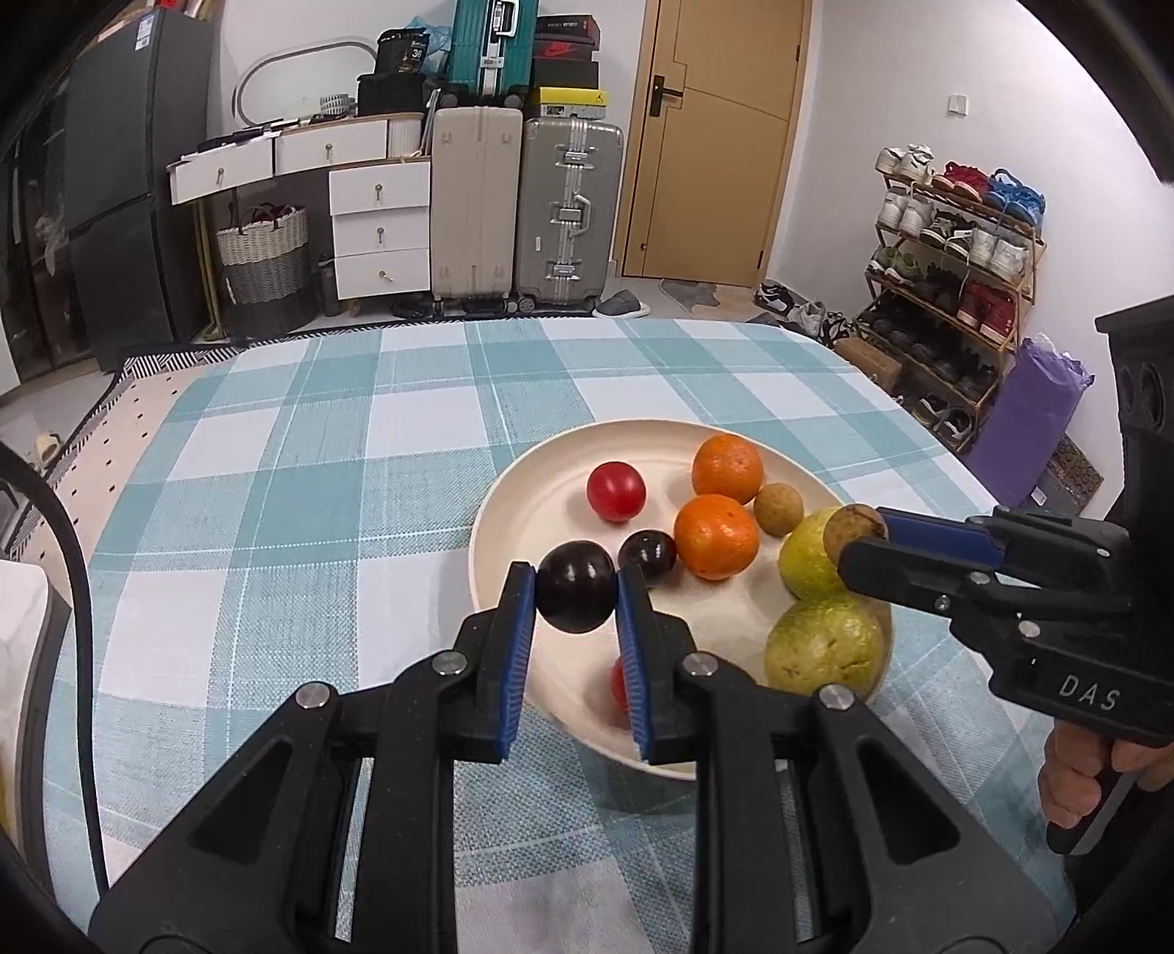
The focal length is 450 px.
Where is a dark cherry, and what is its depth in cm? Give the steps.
Pixel: (650, 555)
Opposite edges: (626, 539), (674, 567)
Apparent span = √((674 - 626)² + (567 - 539)²) = 56 px
True span ≈ 2.9 cm
Distance from the camera = focal length · true span / apparent span = 450 · 2.9 / 56 = 23.3 cm
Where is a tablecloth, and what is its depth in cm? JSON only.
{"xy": [331, 456], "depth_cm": 28.5}
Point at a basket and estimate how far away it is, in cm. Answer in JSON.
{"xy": [263, 252], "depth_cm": 129.8}
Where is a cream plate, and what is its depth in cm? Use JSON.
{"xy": [514, 514], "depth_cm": 24.2}
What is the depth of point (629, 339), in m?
0.477
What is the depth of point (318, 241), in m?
1.526
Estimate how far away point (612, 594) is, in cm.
11.9
